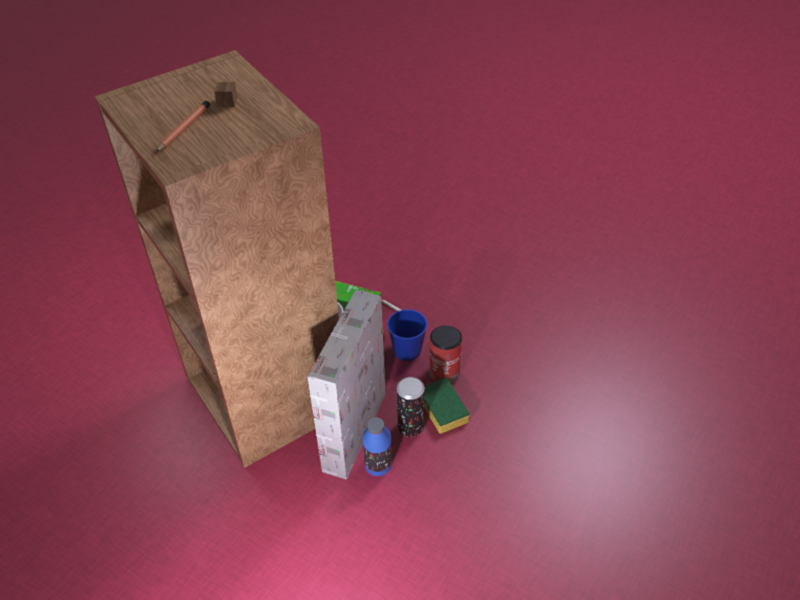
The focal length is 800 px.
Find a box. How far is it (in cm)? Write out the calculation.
Position in the image: (348, 383)
Edge pixels: (318, 447), (381, 309)
Span in the image = √((381 − 318)² + (447 − 309)²) = 152 px
Physical span ≈ 28.1 cm
Depth = focal length × physical span ÷ span in the image = 800 × 28.1 ÷ 152 = 147.9 cm
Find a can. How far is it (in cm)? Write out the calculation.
Position in the image: (445, 353)
Edge pixels: (444, 377), (446, 325)
Span in the image = √((446 − 444)² + (377 − 325)²) = 52 px
Physical span ≈ 11.1 cm
Depth = focal length × physical span ÷ span in the image = 800 × 11.1 ÷ 52 = 170.8 cm
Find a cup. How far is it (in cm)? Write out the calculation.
Position in the image: (407, 328)
Edge pixels: (407, 309), (407, 360)
Span in the image = 360 − 309 = 51 px
Physical span ≈ 11.0 cm
Depth = focal length × physical span ÷ span in the image = 800 × 11.0 ÷ 51 = 172.5 cm
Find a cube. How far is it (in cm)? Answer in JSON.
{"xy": [225, 94], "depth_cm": 118.9}
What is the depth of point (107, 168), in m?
2.250
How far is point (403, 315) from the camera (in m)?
1.745
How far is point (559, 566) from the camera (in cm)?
142.2
